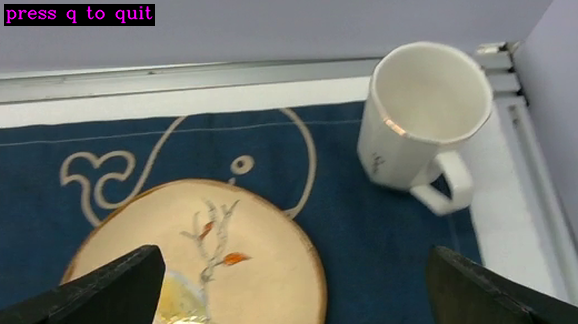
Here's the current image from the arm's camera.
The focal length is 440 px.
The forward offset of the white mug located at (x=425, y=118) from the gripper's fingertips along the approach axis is 18.4 cm.
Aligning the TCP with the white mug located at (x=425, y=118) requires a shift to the right.
